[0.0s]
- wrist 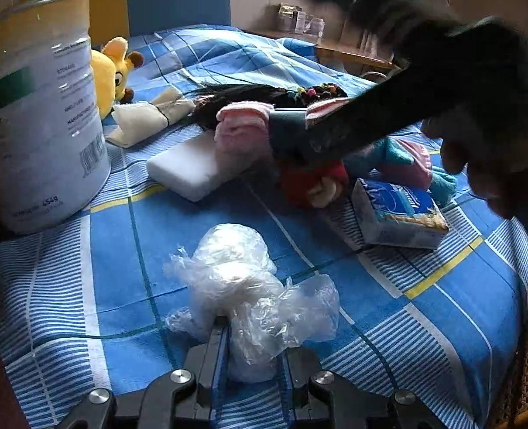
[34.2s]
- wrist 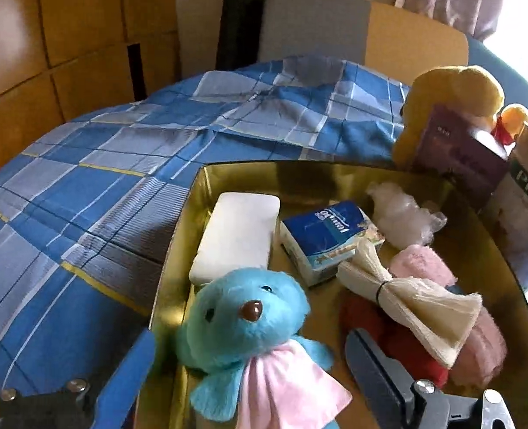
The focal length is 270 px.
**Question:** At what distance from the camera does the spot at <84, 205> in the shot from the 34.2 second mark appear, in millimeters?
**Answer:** It's about 283 mm away.

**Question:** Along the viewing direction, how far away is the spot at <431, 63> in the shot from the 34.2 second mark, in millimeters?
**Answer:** Somewhere near 686 mm.

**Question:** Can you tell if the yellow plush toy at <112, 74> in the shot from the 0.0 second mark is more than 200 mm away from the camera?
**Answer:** Yes.

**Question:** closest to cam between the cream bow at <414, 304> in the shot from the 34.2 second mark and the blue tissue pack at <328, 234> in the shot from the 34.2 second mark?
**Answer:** Pretty sure it's the cream bow.

